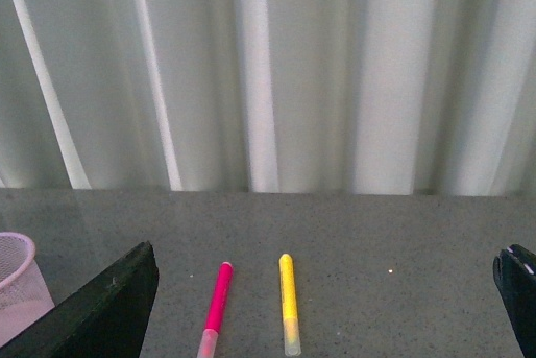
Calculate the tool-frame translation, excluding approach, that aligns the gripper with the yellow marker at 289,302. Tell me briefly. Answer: Go 0.6 cm left and 28.2 cm down.
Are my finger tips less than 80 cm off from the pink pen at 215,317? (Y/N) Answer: Y
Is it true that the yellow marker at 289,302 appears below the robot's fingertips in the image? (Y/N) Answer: Y.
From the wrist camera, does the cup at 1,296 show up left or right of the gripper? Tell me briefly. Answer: Easy: left.
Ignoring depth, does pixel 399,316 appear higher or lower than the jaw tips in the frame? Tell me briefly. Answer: Pixel 399,316 is lower in the frame.
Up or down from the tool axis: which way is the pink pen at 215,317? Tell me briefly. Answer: Shift down.
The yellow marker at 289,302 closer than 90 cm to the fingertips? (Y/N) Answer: Y
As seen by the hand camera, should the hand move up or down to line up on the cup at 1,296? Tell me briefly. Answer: I'd say down.
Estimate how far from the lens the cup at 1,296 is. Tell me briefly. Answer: 34.0 cm, roughly.
